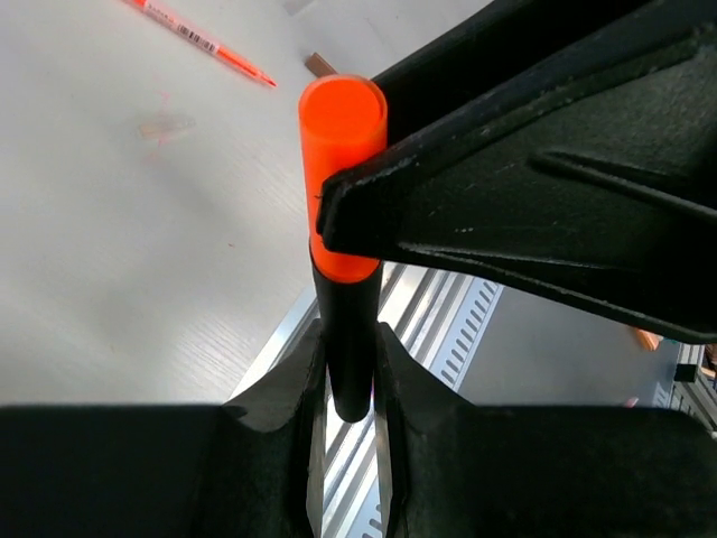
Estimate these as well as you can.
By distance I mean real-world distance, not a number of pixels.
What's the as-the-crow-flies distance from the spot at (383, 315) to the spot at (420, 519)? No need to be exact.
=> Approximately 30 cm.
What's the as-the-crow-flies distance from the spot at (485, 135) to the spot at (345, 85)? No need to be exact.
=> Approximately 3 cm.
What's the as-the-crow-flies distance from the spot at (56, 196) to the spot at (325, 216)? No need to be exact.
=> Approximately 23 cm.
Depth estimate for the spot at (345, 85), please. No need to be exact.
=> Approximately 8 cm.
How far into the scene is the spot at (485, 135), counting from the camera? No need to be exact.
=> Approximately 6 cm.
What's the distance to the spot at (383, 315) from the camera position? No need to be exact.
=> Approximately 36 cm.
